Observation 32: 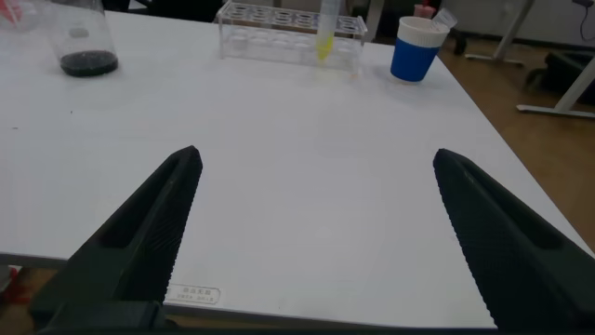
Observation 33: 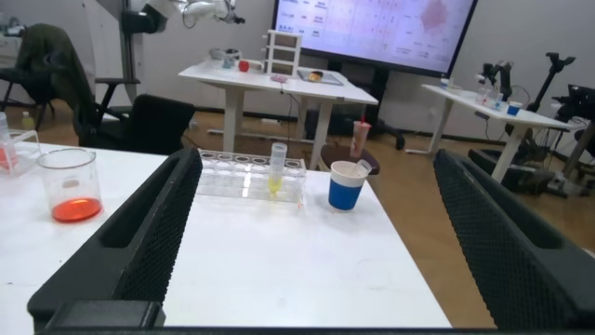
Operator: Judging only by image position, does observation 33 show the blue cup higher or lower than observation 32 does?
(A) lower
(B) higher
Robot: A
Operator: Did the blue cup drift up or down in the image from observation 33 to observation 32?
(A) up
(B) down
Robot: A
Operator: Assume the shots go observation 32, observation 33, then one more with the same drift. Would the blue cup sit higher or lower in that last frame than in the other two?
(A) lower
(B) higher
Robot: A
